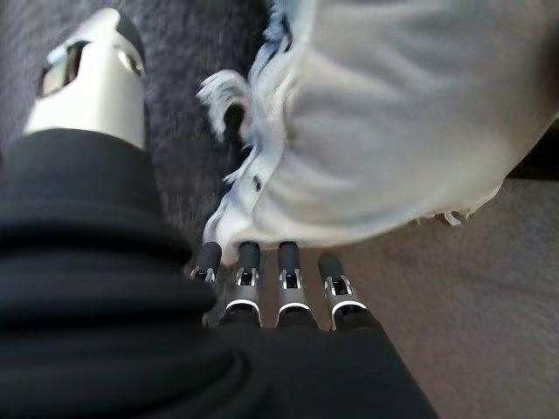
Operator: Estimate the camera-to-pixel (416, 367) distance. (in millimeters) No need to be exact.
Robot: Roughly 429 mm
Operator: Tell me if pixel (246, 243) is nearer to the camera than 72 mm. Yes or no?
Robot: No
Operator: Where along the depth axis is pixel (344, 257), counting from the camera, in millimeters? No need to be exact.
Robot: Roughly 480 mm
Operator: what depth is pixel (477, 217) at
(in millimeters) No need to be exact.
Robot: Roughly 345 mm
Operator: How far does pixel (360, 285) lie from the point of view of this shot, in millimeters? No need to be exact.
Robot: Roughly 471 mm
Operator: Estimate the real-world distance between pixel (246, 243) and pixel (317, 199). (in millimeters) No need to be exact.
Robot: Roughly 46 mm
